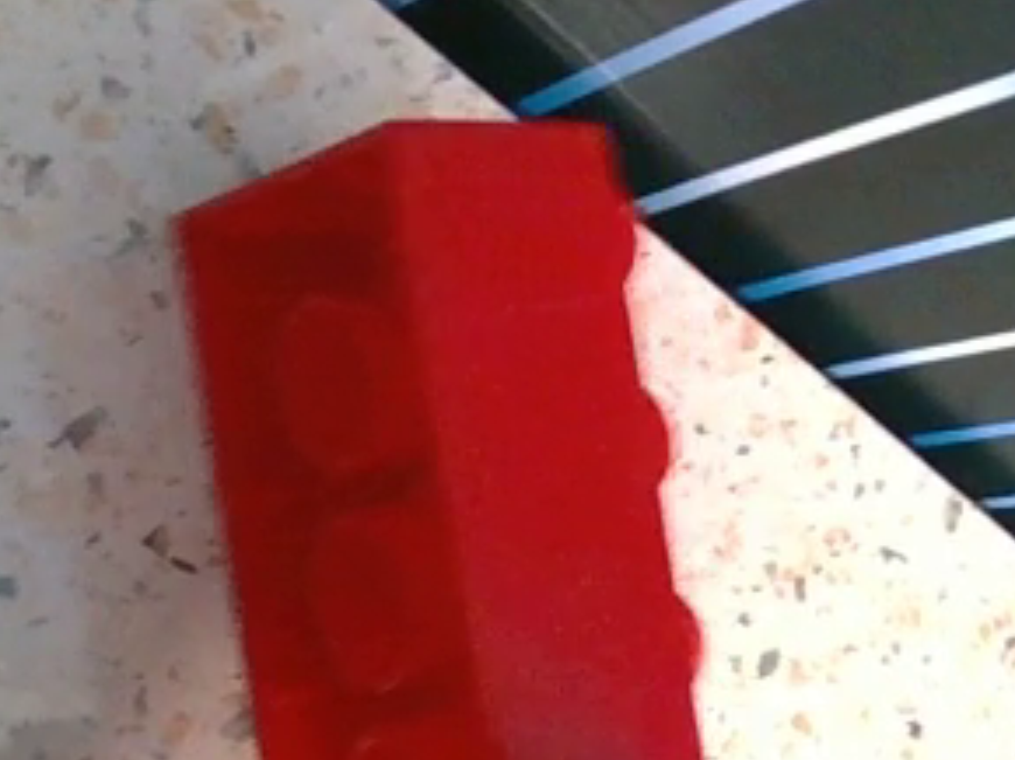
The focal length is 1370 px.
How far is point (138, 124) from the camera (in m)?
0.110
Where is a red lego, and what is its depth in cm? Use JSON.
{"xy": [435, 429], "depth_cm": 9.4}
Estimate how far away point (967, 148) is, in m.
0.129
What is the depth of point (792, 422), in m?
0.160
